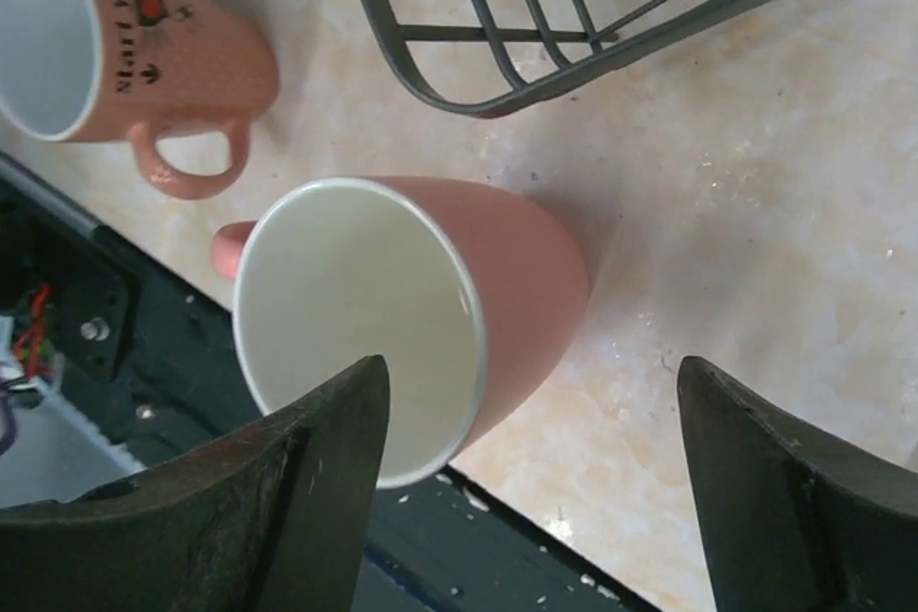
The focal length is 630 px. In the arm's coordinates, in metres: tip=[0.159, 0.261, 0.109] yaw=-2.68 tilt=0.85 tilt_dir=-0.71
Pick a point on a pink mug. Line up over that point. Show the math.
Pink mug: pixel (462, 249)
Where the gripper would land: (641, 313)
Offset right in the picture ≈ -0.015 m
Offset up in the picture ≈ 0.029 m
Picture right, in the arm's axes = (cos(yaw), sin(yaw)) = (cos(-2.68), sin(-2.68)) = (-0.895, -0.445)
Picture up, in the arm's axes = (-sin(yaw), cos(yaw)) = (0.445, -0.895)
Move = offset right × picture right + offset up × picture up = -0.015 × (-0.895, -0.445) + 0.029 × (0.445, -0.895) = (0.026, -0.019) m
Goal = tip + move = (0.159, 0.261) + (0.026, -0.019) = (0.185, 0.242) m
Length of the move = √(0.026² + (-0.019)²) = 0.032 m
Lined up to begin with (within 0.02 m)? 0.032 ≥ 0.02, so no
